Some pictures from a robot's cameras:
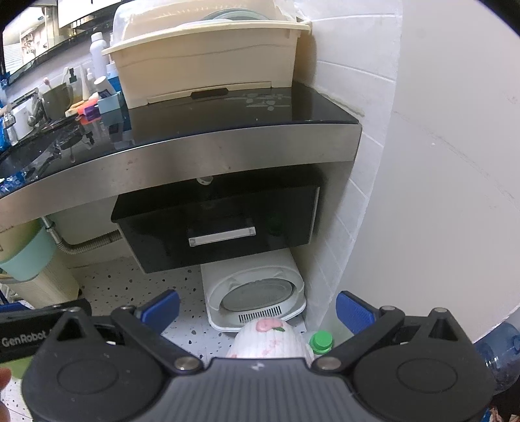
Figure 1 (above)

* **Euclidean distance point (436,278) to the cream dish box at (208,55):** 528mm
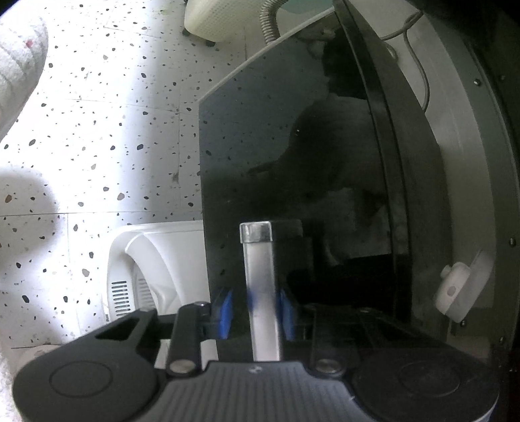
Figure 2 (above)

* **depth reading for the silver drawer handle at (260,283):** 129mm
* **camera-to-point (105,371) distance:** 43mm
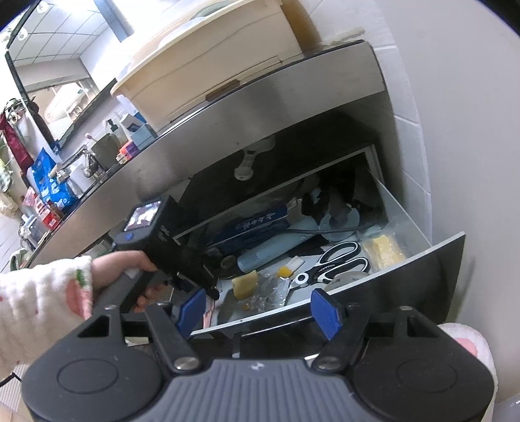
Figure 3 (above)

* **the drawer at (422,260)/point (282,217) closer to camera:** the drawer at (422,260)
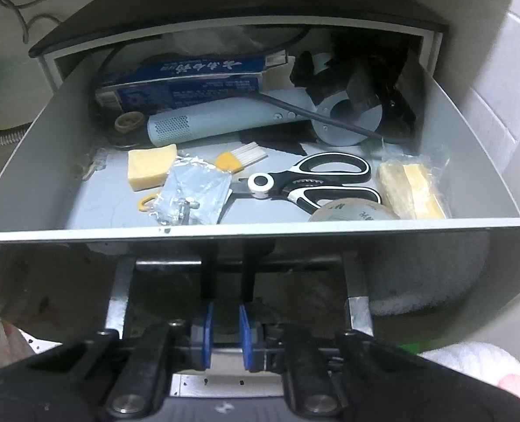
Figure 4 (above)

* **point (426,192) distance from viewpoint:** 270mm
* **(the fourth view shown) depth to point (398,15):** 274mm
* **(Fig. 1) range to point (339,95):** 368mm
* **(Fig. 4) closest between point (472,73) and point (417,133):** point (472,73)
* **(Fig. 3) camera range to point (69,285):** 211mm
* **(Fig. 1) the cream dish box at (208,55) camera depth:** 367mm
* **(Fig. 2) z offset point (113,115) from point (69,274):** 116mm
